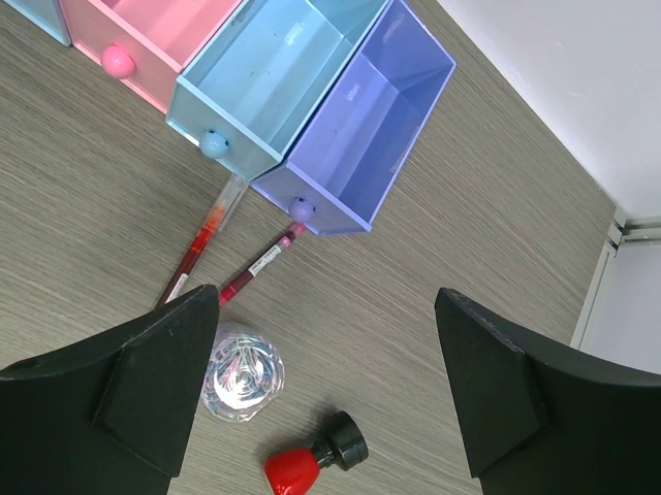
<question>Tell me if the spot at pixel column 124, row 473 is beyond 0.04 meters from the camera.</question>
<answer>yes</answer>
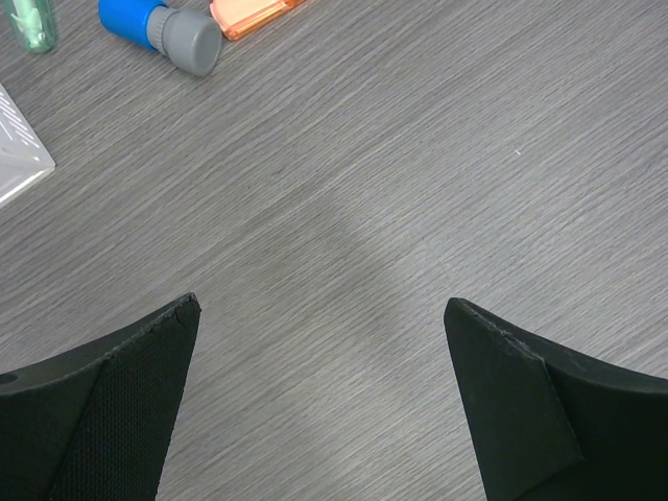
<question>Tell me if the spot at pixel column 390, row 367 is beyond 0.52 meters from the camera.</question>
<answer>no</answer>
